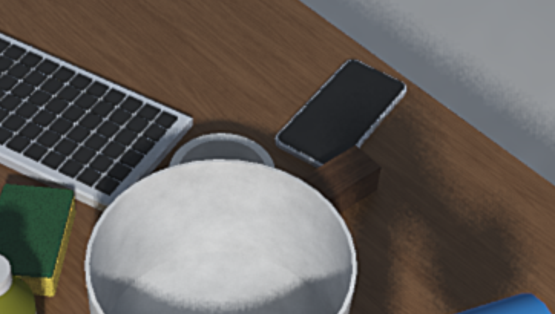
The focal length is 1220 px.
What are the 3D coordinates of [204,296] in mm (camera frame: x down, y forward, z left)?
(116, 1028, 60)

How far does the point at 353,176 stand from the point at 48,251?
0.890ft

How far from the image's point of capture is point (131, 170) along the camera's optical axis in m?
1.10

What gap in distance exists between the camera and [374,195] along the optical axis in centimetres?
111.9

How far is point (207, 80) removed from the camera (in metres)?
1.21

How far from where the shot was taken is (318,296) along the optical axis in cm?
103.2

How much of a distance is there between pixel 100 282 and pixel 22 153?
0.656 ft

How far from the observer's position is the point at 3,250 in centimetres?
101.6

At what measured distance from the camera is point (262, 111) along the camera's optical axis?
1.18 meters

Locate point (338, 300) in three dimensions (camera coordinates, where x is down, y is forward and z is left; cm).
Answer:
(11.6, 98.5, -4.9)

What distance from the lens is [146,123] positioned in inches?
44.94

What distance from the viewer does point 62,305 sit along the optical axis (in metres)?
1.02

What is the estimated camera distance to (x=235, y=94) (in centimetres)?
119.8

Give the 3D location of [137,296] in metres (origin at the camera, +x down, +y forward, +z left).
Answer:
(0.115, 1.025, 0.115)
